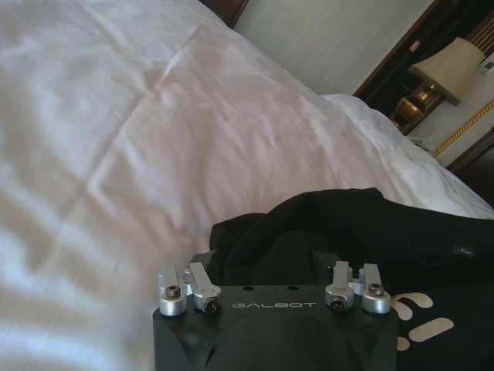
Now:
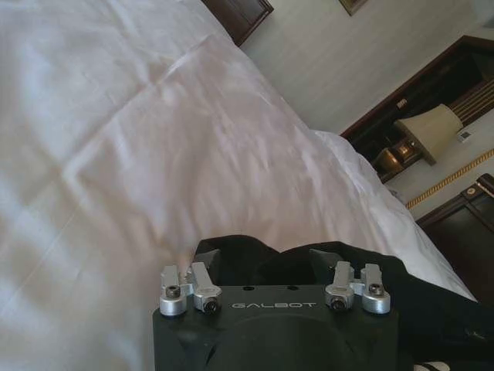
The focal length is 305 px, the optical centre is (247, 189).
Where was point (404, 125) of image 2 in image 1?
[419, 70]
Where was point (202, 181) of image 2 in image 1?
[211, 170]
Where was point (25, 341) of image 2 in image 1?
[85, 318]
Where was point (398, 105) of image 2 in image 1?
[411, 49]
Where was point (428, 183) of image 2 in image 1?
[454, 125]
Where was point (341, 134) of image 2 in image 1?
[354, 93]
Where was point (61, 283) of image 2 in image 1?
[103, 274]
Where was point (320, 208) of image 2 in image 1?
[335, 173]
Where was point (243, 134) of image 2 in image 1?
[246, 117]
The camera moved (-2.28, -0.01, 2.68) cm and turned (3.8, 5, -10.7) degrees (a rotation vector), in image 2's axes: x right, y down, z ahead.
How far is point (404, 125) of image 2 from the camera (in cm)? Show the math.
Match in image 1: (419, 70)
Lens distortion: small
Corrected for the turn = (419, 70) rotated by (-3.8, -5, 10.7) degrees = (398, 127)
Disparity in x = 398 - 404 = -6 px, too small to triangulate
Depth by eye ≈ 221.7 cm
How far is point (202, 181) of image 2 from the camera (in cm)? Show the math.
Match in image 1: (211, 170)
Lens distortion: small
Corrected for the turn = (211, 170) rotated by (-3.8, -5, 10.7) degrees = (186, 181)
Disparity in x = 186 - 202 = -16 px
Pixels from centre = 186 - 247 = -61 px
Depth = (focal length * move right - pixels from centre * move ahead) / disparity = (305 * (-2.28) - (-61) * 2.68) / (-16) = (-695.4 - (-163.48)) / (-16) = -531.92 / (-16) = 33.2 cm
